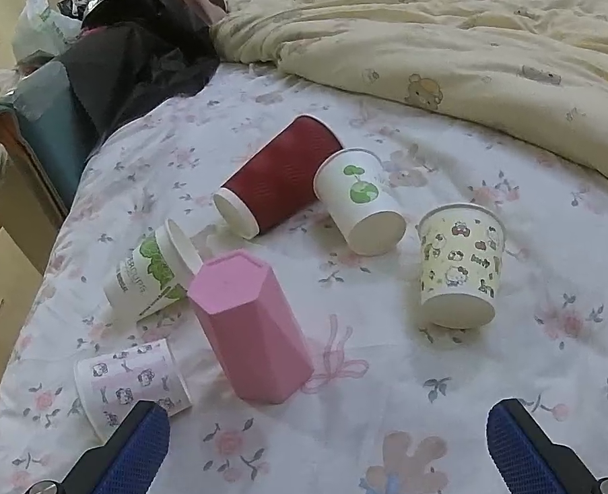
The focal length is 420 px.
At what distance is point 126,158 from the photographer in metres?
0.61

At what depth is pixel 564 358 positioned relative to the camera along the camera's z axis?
0.24m

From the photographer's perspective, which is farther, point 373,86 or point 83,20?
point 83,20

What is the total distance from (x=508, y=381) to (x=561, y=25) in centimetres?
68.6

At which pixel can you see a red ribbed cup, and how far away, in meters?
[276, 177], 0.407 meters

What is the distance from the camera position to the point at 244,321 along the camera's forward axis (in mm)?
233

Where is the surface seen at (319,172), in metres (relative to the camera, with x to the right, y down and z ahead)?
(0.014, -0.070, 0.387)

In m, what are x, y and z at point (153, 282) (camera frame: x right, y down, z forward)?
(-0.128, 0.028, 0.336)

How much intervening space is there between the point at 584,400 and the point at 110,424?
31.6cm

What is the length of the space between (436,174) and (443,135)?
0.228ft

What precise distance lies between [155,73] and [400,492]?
43.90 inches

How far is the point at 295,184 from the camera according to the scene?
1.354 feet

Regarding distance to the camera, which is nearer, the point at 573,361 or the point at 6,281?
the point at 573,361

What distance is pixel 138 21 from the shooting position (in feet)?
3.20

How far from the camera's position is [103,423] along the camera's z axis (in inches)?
9.29

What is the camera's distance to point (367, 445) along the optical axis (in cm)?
23.5

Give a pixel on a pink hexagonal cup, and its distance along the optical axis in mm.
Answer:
(252, 329), 236 mm

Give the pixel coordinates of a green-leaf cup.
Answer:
(149, 275)

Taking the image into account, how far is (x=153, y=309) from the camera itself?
13.97 inches

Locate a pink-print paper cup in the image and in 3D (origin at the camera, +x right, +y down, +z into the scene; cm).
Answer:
(132, 383), at (-11.6, 8.9, 25.0)

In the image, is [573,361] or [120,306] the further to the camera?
[120,306]

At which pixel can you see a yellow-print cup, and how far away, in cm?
(458, 272), 26.0 cm
